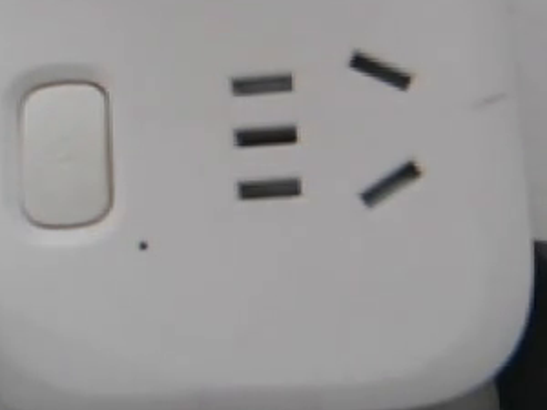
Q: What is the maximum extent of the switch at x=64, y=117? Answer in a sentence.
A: Measured along its longest side, the switch at x=64, y=117 is about 0.017 meters.
